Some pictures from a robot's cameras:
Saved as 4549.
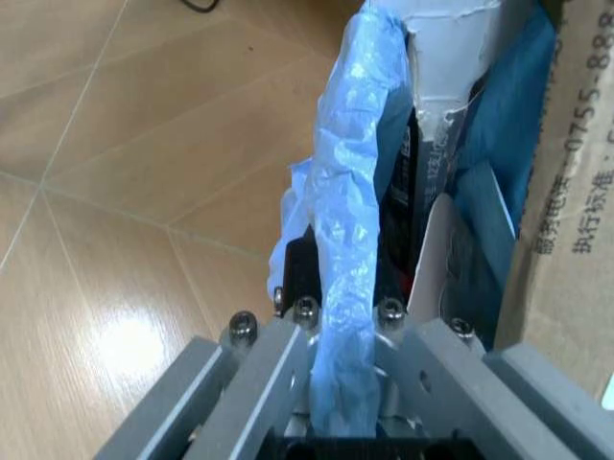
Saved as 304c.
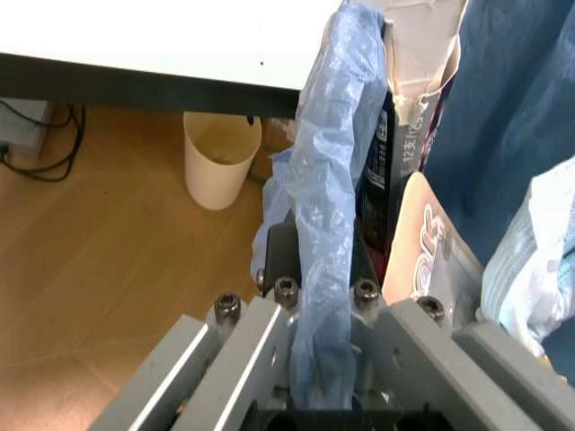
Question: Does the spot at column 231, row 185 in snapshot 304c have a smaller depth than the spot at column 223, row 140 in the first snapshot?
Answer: nope

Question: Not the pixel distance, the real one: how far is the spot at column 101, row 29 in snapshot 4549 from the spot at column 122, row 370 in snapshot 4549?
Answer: 481 millimeters

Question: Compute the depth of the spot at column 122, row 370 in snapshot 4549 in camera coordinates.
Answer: 445 millimeters

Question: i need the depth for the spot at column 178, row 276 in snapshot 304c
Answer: 872 millimeters

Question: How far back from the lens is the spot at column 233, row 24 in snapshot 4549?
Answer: 674 millimeters

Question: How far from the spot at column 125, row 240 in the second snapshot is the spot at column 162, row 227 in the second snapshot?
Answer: 105 millimeters

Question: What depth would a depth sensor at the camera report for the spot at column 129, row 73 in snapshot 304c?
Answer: 181 millimeters

